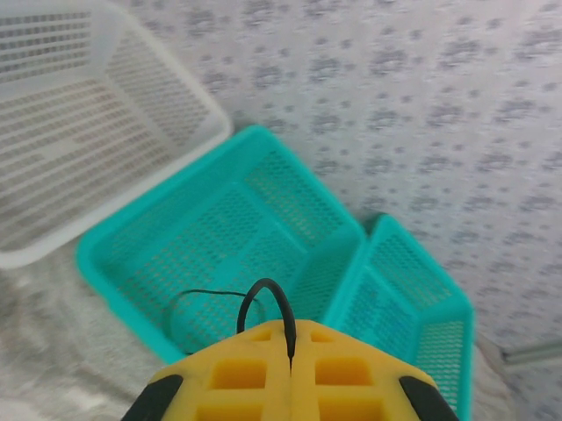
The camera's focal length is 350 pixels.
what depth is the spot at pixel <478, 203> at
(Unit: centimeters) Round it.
About 59 cm
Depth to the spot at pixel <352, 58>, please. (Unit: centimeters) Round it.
About 47 cm
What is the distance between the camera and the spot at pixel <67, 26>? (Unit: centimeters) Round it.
About 45 cm
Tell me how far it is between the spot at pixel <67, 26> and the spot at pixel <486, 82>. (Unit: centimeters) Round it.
About 56 cm
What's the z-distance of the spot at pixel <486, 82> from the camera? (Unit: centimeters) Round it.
About 45 cm
